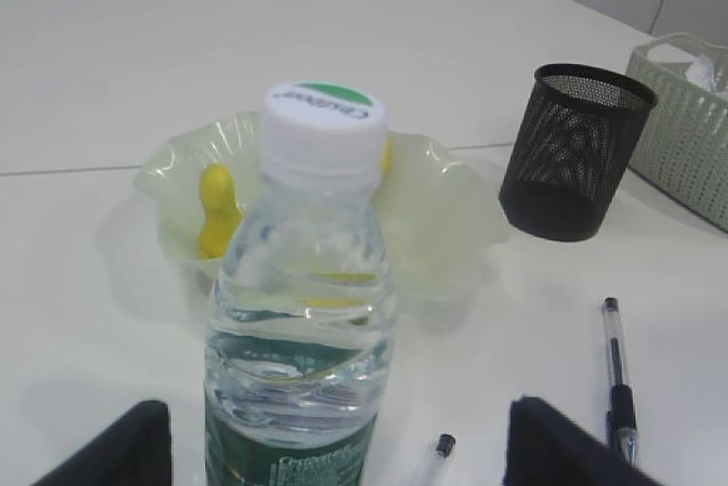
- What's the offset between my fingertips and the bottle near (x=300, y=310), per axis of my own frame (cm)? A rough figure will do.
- Left by 1 centimeter / up by 1 centimeter / forward by 5 centimeters
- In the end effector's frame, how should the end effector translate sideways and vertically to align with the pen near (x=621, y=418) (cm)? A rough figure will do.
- Right by 14 centimeters and down by 10 centimeters
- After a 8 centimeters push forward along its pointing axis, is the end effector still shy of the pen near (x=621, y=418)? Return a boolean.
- True
